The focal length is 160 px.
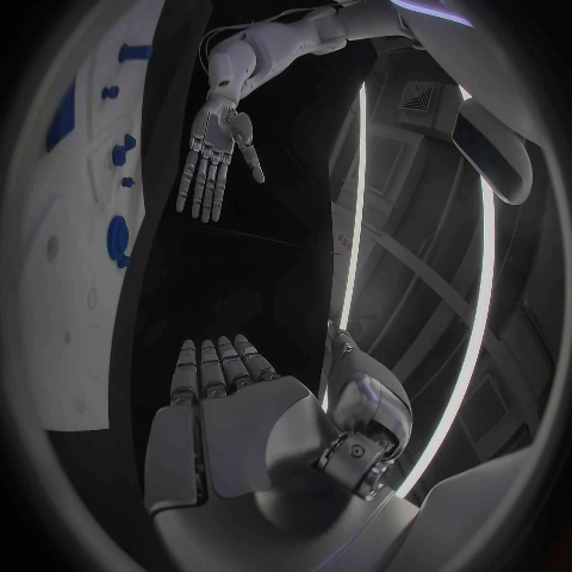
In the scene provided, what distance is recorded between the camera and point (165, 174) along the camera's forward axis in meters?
0.426

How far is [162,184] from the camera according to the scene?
426 mm

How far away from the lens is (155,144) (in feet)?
0.897
